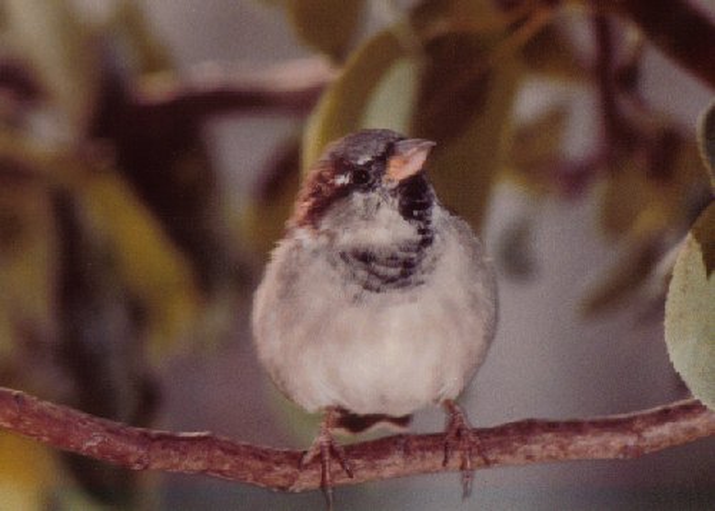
Q1. Where along the depth axis is the house sparrow, counting from the camera? I need it in centimeters. Format: JSON
A1. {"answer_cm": 46.0}

Q2. Let me know the depth of the green leaf at <349, 95>. I need it in centimeters. Format: JSON
A2. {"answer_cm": 43.2}

Q3. which is deeper the yellow leaf at <143, 258> or the surface at <472, 215>
Format: JSON
A3. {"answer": "yellow leaf at <143, 258>"}

Q4. what is distance of the surface at <668, 45> to the camera
I need it in centimeters. Format: JSON
A4. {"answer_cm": 42.5}

Q5. Tell me whether the surface at <120, 176> is closer to the camera than the surface at <282, 331>. Format: JSON
A5. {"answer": false}

Q6. The house sparrow at <375, 298> and the yellow leaf at <143, 258>: distance? I need it in centimeters. Format: JSON
A6. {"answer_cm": 13.6}

Q7. Any idea how far the green leaf at <349, 95> is from the surface at <282, 331>? I need it in centimeters. Format: JSON
A7. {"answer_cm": 8.1}

